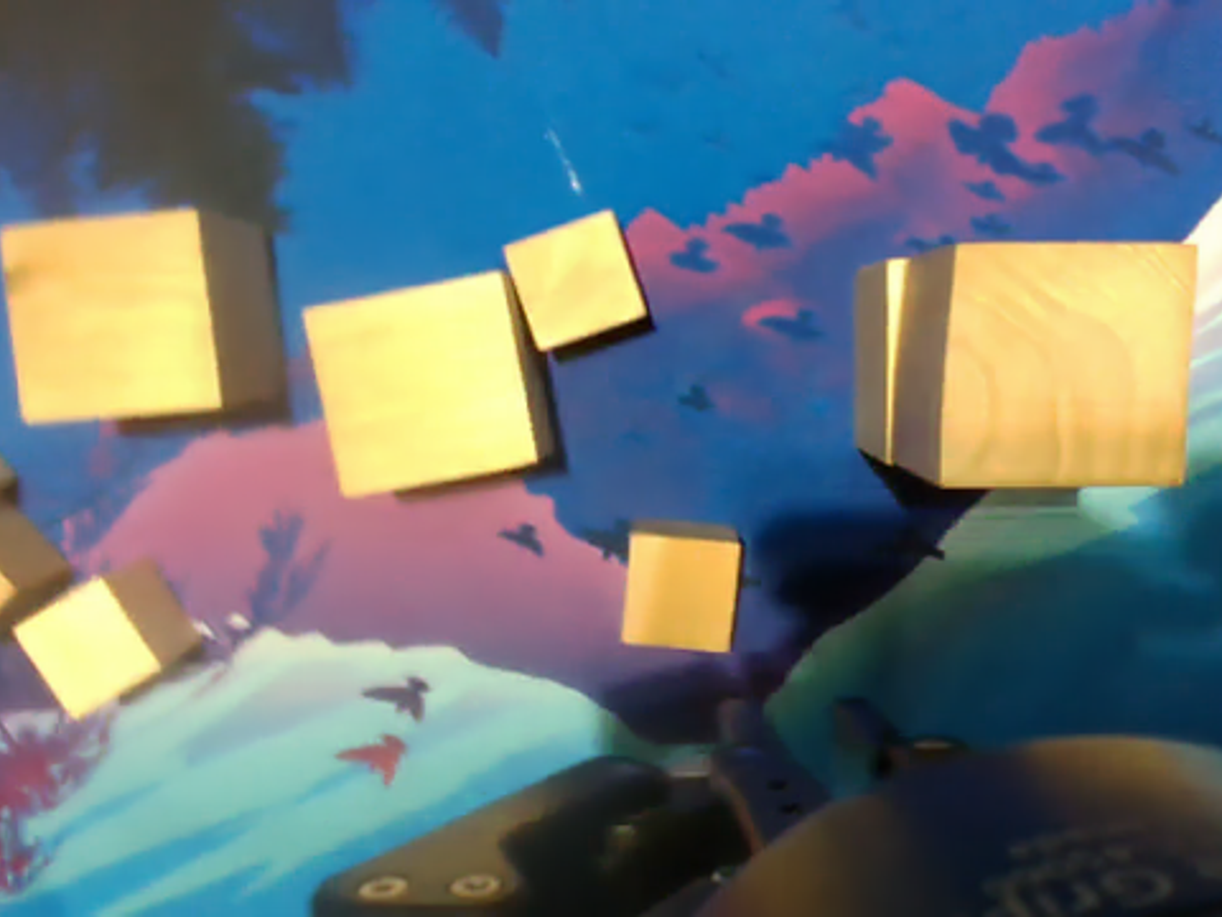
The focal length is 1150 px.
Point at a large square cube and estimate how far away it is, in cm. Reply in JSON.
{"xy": [1042, 322], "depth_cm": 22.6}
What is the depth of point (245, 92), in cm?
32.3
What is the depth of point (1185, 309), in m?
0.225
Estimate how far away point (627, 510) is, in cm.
33.3
